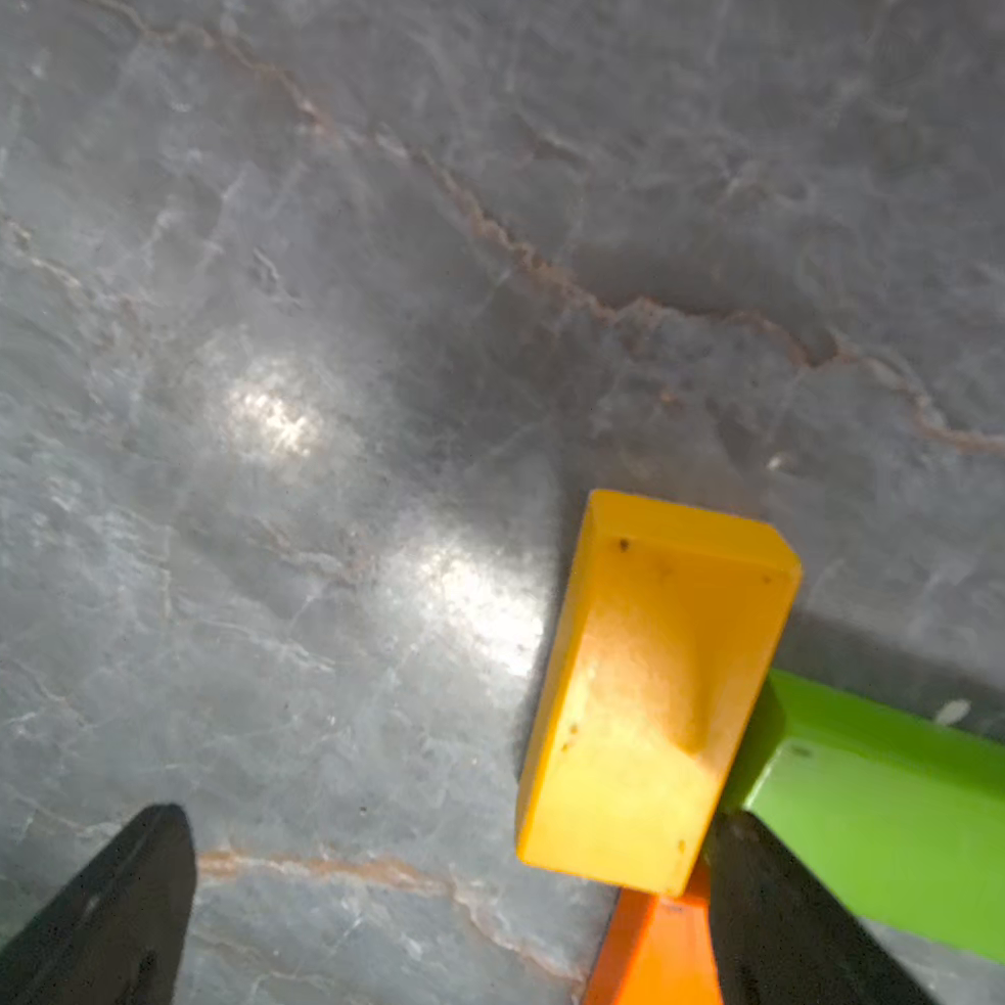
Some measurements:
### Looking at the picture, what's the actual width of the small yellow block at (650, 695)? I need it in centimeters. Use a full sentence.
The real width of the small yellow block at (650, 695) is roughly 3.0 centimeters.

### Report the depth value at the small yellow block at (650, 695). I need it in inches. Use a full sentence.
In this image, the depth of the small yellow block at (650, 695) is roughly 4.0 inches.

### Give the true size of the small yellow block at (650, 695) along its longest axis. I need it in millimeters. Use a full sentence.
Measured end to end, the small yellow block at (650, 695) is approximately 61 millimeters.

